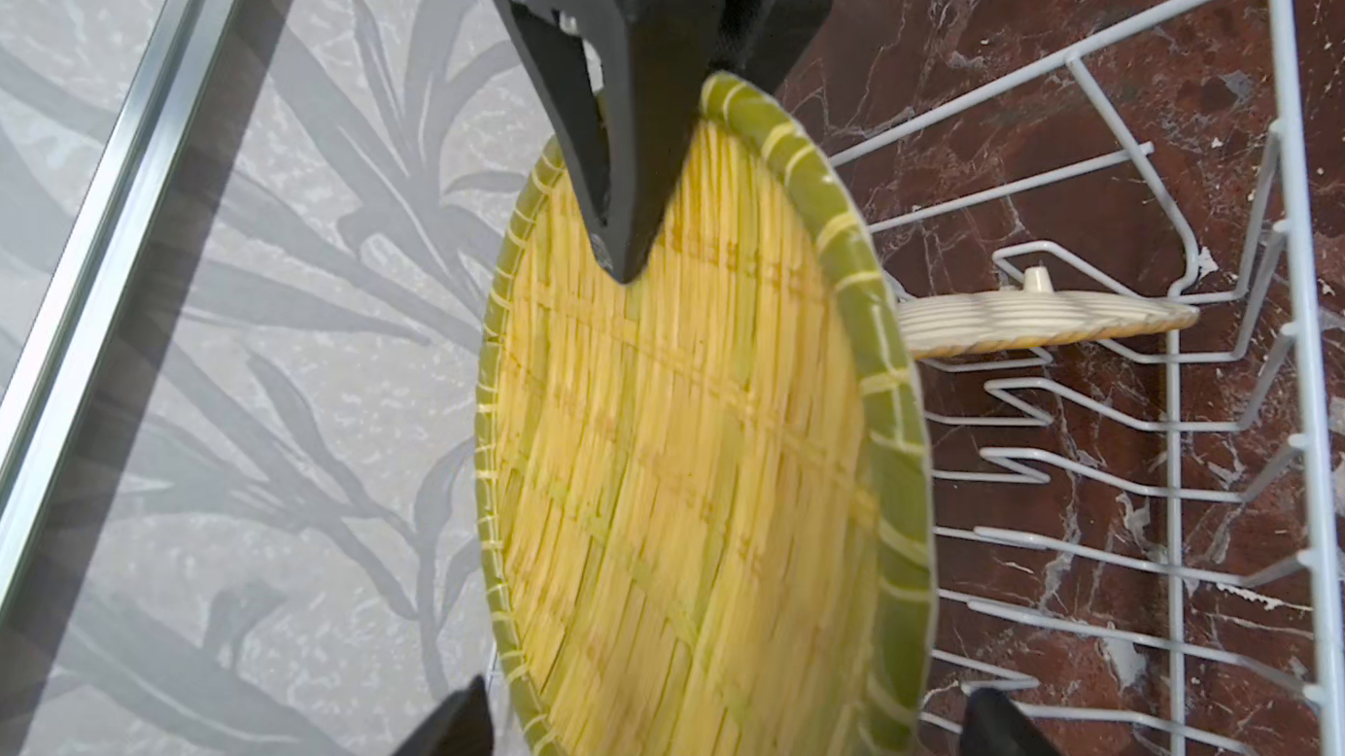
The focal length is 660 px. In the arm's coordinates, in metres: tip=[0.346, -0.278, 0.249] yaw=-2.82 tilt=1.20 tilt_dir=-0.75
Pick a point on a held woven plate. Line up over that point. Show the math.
Held woven plate: at (683, 498)
Where the gripper would land: (839, 722)
Error right in the image ≈ -0.044 m
Error up in the image ≈ 0.045 m
Image right, in the arm's axes = (cos(yaw), sin(yaw)) = (cos(-2.82), sin(-2.82)) = (-0.949, -0.316)
Image up, in the arm's axes = (-sin(yaw), cos(yaw)) = (0.316, -0.949)
Move = error right × image right + error up × image up = -0.044 × (-0.949, -0.316) + 0.045 × (0.316, -0.949) = (0.056, -0.029) m
Target = tip + move = (0.346, -0.278) + (0.056, -0.029) = (0.402, -0.307) m
Length of the move = √(0.056² + (-0.029)²) = 0.063 m
Lined up before the move (within 0.02 m)? 0.063 ≥ 0.02, so no
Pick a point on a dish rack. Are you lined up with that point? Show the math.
Dish rack: at (1300, 380)
Where the gripper would land: (839, 722)
Error right in the image ≈ 0.060 m
Error up in the image ≈ 0.066 m
Image right, in the arm's axes = (cos(yaw), sin(yaw)) = (cos(-2.82), sin(-2.82)) = (-0.949, -0.316)
Image up, in the arm's axes = (-sin(yaw), cos(yaw)) = (0.316, -0.949)
Move = error right × image right + error up × image up = 0.060 × (-0.949, -0.316) + 0.066 × (0.316, -0.949) = (-0.036, -0.082) m
Target = tip + move = (0.346, -0.278) + (-0.036, -0.082) = (0.310, -0.360) m
Length of the move = √((-0.036)² + (-0.082)²) = 0.090 m
Lined up (within 0.02 m)? 0.090 ≥ 0.02, so no
